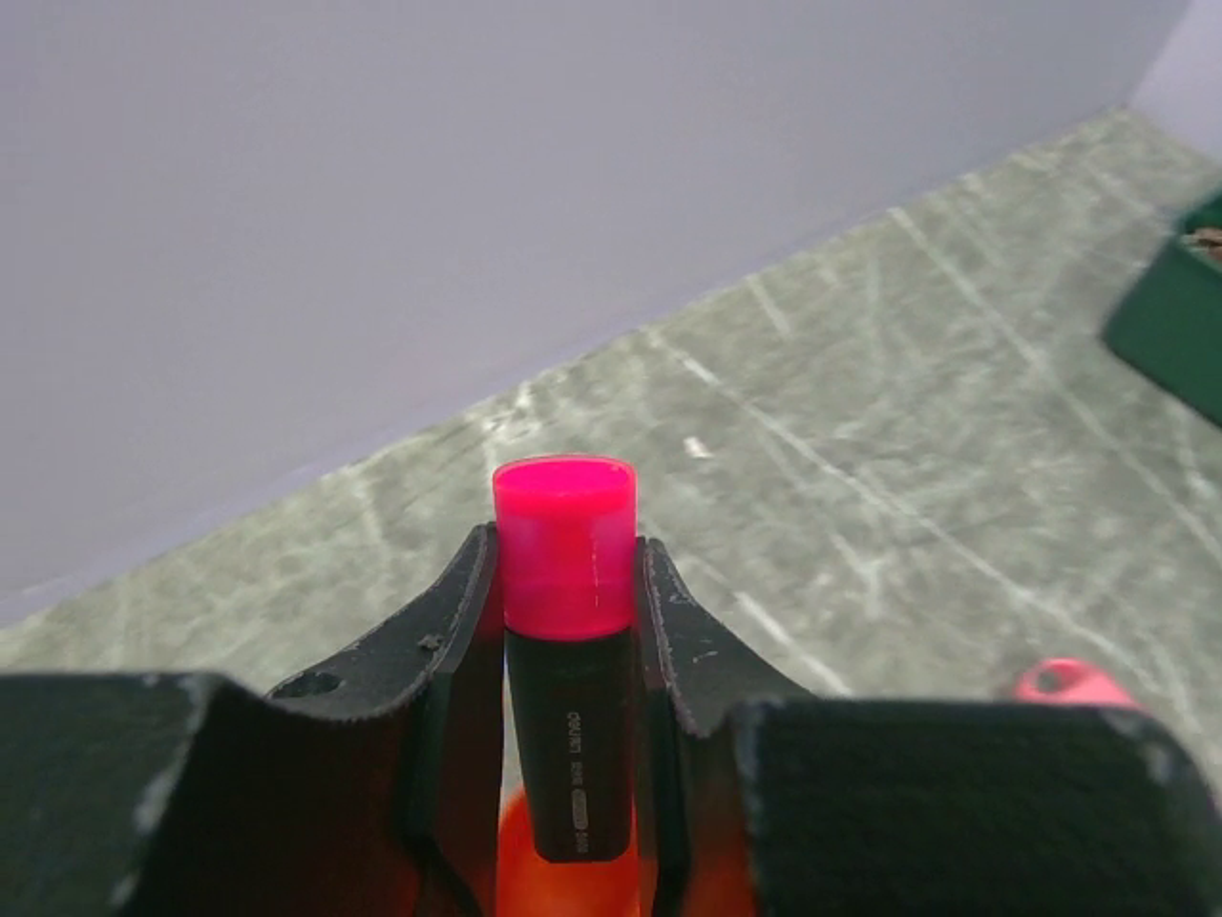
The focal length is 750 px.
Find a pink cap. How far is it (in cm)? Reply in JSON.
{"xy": [566, 507], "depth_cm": 13.1}
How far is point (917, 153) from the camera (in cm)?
52.9
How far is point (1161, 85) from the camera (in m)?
0.684
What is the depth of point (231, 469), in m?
0.341
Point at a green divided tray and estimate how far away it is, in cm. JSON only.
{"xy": [1165, 329], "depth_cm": 44.8}
